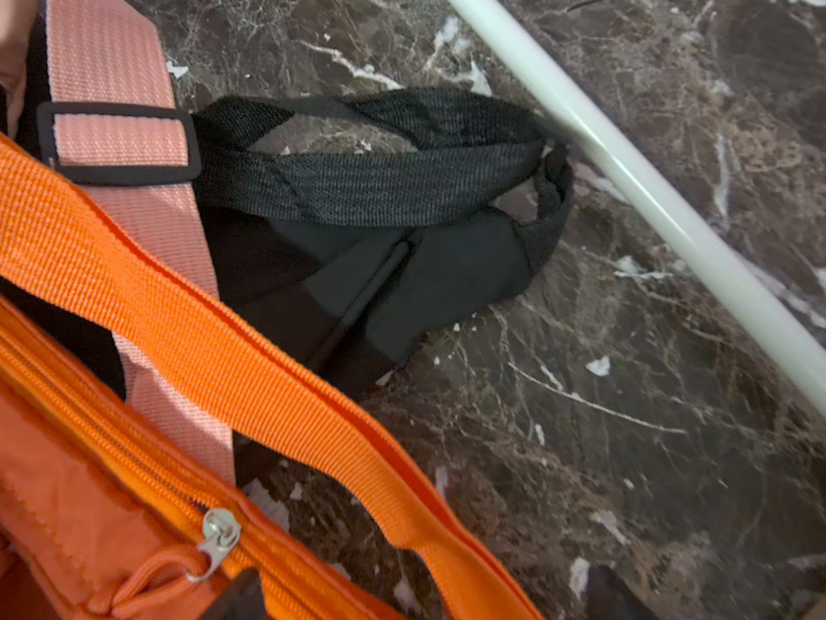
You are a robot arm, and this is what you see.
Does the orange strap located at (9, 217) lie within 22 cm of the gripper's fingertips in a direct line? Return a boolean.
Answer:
True
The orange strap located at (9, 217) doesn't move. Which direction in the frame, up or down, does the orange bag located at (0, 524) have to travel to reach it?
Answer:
up
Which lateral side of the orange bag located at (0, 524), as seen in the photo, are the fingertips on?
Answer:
right
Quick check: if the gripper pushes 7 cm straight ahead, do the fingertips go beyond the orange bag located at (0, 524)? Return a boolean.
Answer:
True
